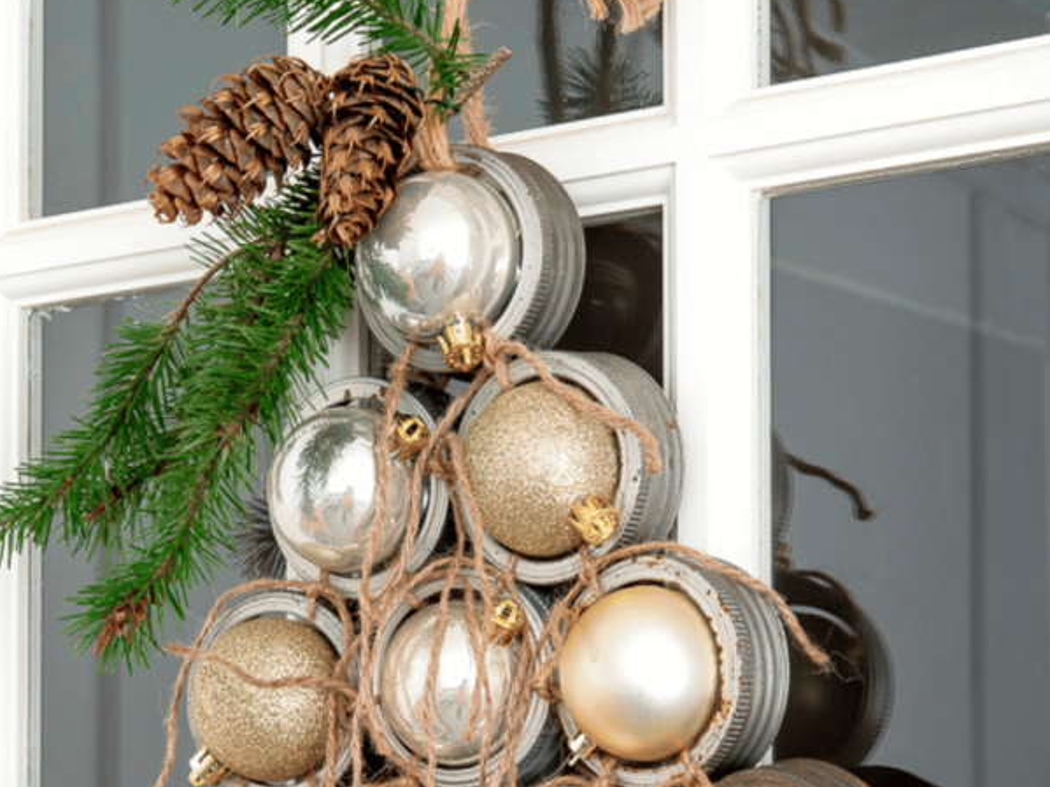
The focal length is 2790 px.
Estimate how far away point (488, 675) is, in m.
0.918
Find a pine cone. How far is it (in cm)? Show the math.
Location: (365, 144)
Opposite edges: (342, 244), (386, 53)
Size in the image = √((386 - 342)² + (244 - 53)²) = 196 px
Actual size ≈ 6.5 cm
Depth = focal length · actual size / size in the image = 2790 · 6.5 / 196 = 92.5 cm
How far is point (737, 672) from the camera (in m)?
0.890
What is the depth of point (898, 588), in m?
0.930
